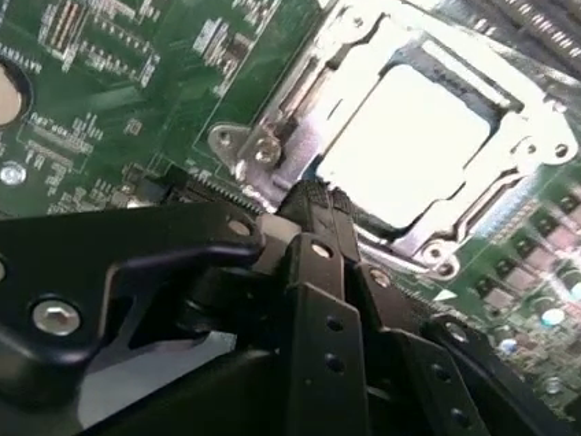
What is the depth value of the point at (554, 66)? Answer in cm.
16.5 cm
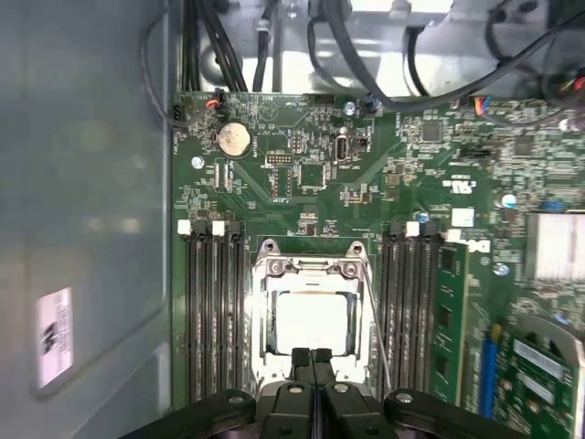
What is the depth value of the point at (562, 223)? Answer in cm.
22.2 cm
